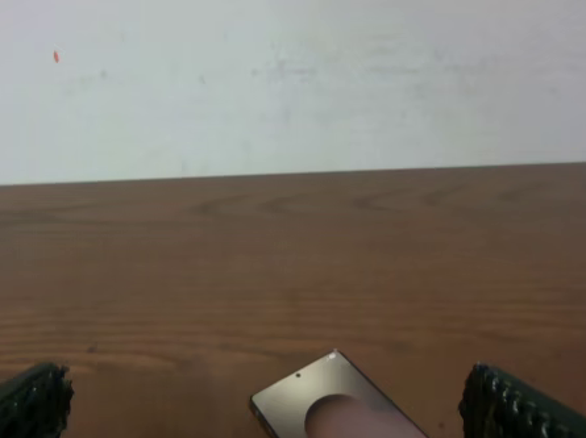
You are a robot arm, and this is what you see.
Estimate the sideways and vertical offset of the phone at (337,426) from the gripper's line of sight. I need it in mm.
42 mm right, 145 mm down

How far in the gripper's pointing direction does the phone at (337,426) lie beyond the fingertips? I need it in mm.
111 mm

